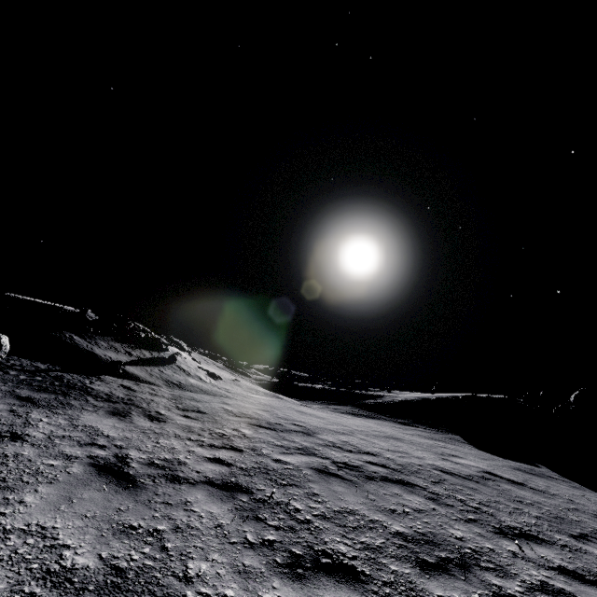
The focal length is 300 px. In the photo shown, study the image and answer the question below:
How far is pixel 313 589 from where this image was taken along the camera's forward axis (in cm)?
301

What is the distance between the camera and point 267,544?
11.8ft

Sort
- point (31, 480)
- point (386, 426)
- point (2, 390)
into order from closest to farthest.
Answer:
point (31, 480) < point (2, 390) < point (386, 426)

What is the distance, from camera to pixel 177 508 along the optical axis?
3980 millimetres

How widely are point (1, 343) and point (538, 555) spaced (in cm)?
1579

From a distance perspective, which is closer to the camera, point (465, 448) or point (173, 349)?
point (465, 448)

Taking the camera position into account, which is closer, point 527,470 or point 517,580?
point 517,580

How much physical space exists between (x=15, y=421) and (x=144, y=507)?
440 cm

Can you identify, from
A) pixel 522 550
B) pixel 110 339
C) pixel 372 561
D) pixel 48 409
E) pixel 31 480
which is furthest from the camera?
pixel 110 339

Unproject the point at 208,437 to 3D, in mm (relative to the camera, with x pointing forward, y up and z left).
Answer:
(7672, -3560, 2314)

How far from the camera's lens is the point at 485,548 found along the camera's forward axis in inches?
177

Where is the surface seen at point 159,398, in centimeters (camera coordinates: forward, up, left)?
(1137, -382, 531)

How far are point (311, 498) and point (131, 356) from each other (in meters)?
15.7

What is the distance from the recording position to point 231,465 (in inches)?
231

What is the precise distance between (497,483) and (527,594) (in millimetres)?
5483

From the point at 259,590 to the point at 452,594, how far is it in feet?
7.21

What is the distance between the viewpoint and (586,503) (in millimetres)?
7867

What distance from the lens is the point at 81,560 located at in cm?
280

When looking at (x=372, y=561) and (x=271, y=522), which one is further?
(x=271, y=522)

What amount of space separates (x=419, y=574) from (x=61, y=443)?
6033mm

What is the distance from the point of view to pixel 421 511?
17.6 feet

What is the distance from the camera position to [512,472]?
9.71m

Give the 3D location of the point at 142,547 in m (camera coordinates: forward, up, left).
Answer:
(3.13, -2.61, 1.64)
